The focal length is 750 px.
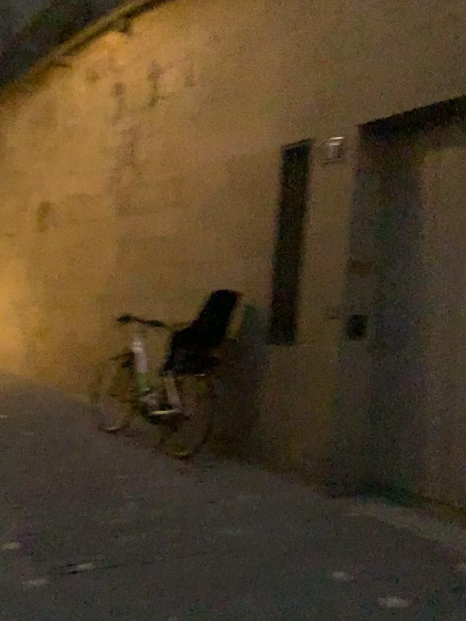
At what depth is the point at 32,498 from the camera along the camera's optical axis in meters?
4.56

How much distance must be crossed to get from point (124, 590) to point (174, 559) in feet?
1.45

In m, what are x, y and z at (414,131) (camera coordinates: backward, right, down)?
(-4.58, 1.08, -1.07)

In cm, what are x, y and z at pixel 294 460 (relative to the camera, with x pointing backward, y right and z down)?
(-495, 41, 99)

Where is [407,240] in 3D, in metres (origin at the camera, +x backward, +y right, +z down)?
(-4.60, 1.05, -0.42)

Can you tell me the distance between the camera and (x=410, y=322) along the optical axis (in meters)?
4.56

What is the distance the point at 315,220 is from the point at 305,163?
1.26ft

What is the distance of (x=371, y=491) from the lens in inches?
190

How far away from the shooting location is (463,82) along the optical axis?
3995mm

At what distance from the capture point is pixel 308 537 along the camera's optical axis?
3998 millimetres

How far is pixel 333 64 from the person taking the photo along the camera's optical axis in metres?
4.85

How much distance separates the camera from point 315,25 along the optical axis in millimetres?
5019

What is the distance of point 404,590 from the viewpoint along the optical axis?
131 inches

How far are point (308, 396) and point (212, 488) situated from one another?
87cm

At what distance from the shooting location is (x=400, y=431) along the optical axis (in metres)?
4.60
